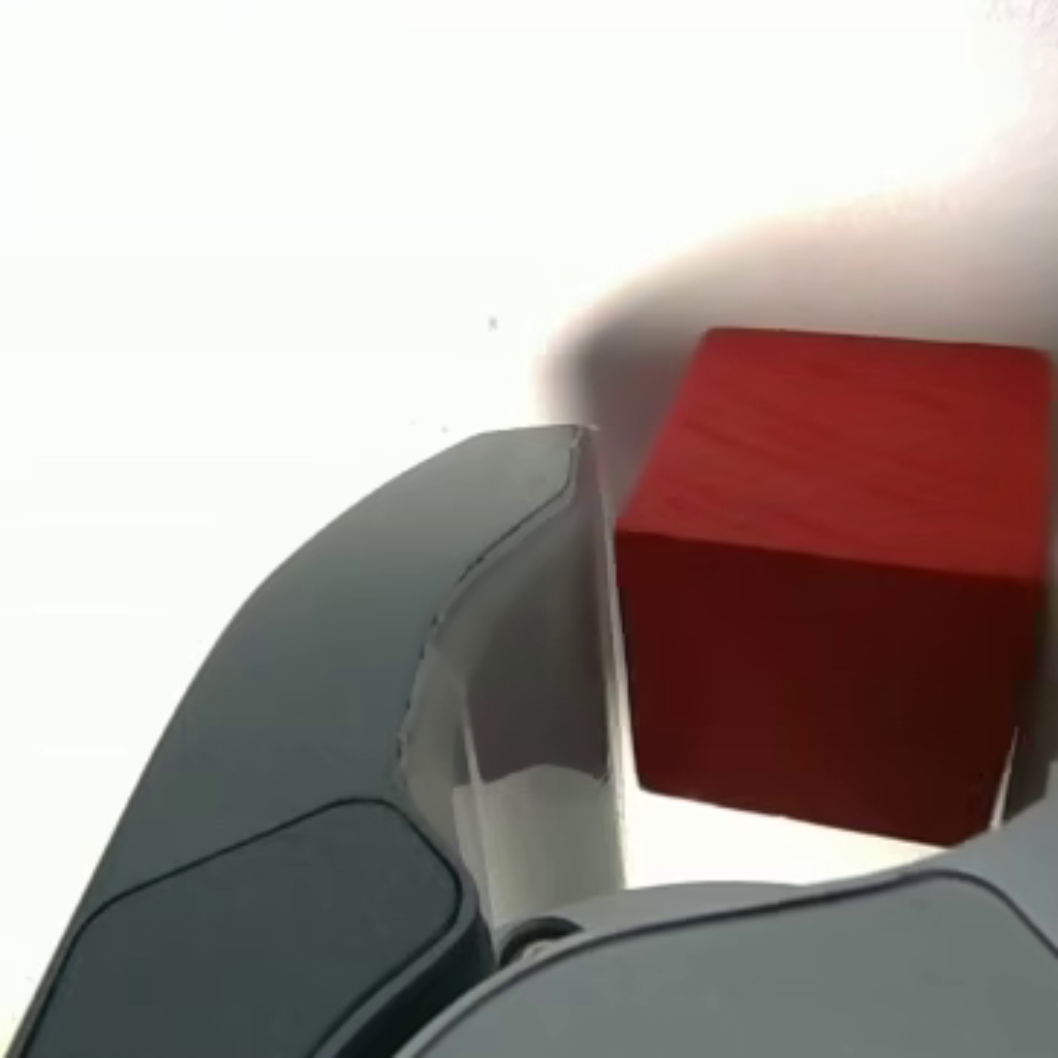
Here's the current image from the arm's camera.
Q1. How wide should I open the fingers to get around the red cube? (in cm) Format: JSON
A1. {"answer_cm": 3.8}

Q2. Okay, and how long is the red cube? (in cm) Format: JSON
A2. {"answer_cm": 5.4}

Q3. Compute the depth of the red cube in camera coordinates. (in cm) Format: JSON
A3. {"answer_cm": 10.1}

